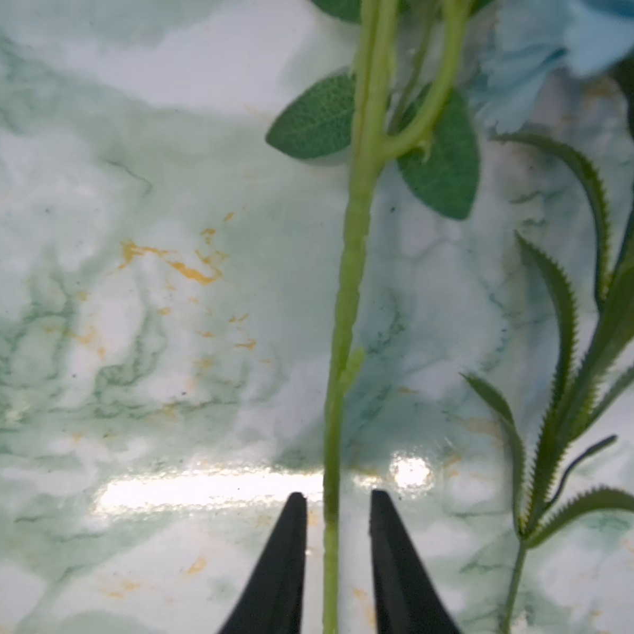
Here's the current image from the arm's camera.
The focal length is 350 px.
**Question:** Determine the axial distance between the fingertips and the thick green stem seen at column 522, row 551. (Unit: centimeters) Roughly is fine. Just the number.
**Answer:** 1

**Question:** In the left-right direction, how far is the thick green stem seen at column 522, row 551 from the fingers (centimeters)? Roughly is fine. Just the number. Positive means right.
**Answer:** 6

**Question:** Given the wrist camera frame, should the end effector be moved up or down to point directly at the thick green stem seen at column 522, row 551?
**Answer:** down

